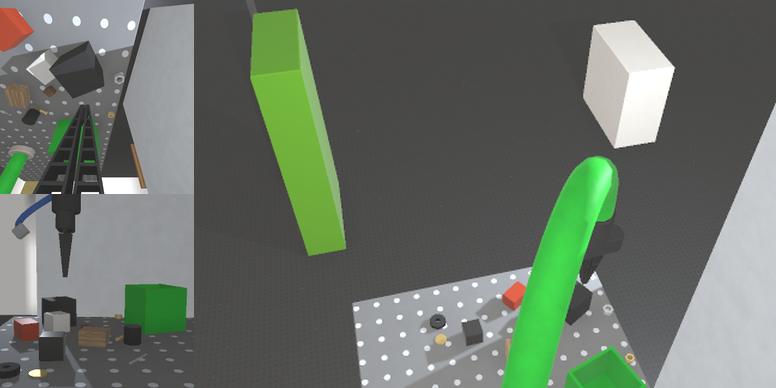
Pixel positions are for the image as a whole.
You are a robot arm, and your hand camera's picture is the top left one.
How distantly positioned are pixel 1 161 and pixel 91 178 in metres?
0.53

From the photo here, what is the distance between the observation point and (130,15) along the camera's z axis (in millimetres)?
152

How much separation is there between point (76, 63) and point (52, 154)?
225mm

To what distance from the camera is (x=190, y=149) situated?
422mm

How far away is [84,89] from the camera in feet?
0.54

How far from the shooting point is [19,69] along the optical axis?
208 mm

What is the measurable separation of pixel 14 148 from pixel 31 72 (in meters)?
0.38

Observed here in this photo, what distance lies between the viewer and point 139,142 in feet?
2.87

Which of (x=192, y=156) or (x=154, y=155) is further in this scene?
(x=154, y=155)

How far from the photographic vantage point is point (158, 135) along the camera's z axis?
634 mm

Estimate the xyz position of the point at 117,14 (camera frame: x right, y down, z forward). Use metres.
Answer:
(0.031, -0.122, 0.152)

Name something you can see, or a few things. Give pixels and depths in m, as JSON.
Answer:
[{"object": "bolt", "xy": [40, 110], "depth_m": 0.273}, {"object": "nut", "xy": [120, 80], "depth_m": 0.216}, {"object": "cube", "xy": [79, 71], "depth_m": 0.145}, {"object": "block", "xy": [49, 91], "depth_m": 0.219}]

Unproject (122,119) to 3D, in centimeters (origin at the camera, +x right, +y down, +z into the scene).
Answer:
(42.2, 35.4, 165.2)

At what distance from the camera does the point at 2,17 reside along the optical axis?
0.431ft

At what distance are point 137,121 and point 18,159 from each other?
2.823ft

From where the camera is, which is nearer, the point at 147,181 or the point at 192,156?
the point at 192,156

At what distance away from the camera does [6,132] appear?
0.35m
